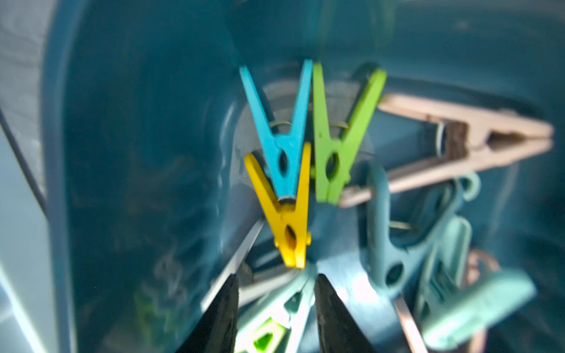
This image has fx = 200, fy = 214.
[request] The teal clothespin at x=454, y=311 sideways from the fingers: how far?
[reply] 2.6in to the right
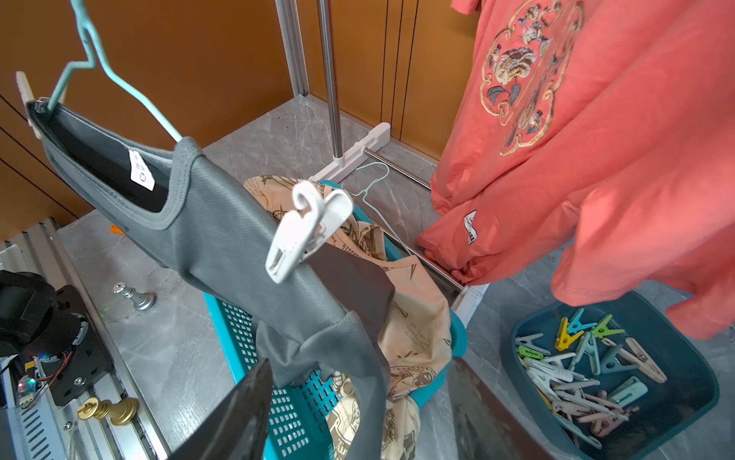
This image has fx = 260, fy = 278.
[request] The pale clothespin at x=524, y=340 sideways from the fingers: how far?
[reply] 10.3in to the right
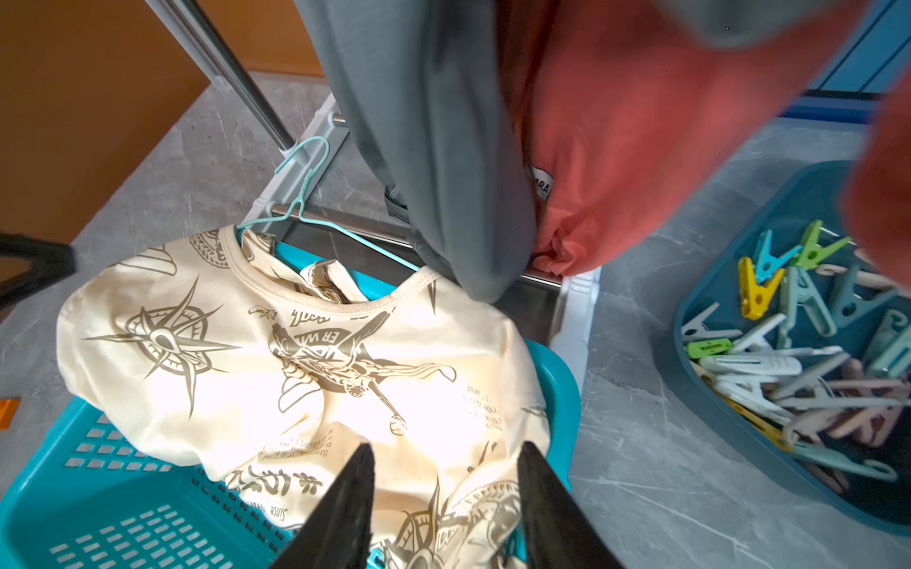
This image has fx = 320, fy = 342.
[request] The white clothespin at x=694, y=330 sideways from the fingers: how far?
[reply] 8.5in to the right
